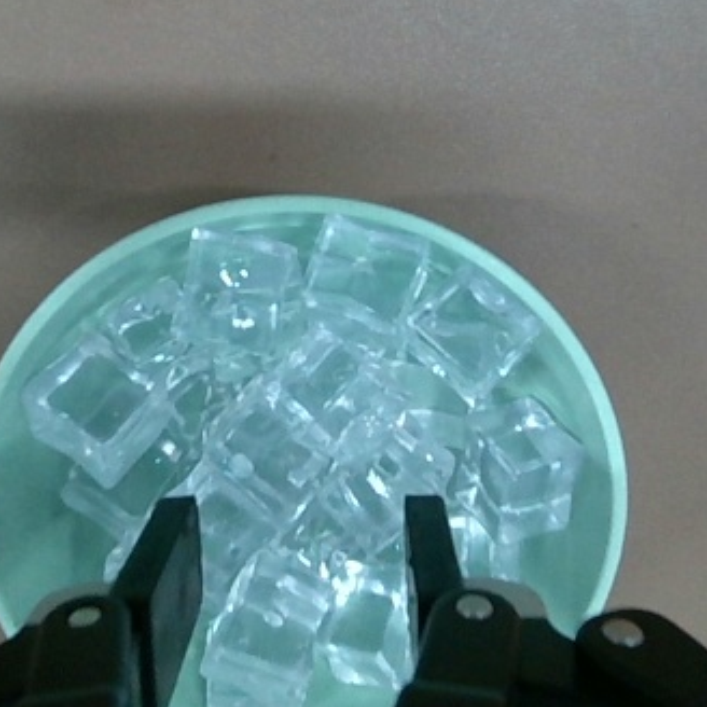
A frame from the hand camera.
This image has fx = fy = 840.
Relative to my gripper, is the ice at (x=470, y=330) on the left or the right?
Right.
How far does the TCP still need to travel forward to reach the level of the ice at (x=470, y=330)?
Roughly 1.9 cm.
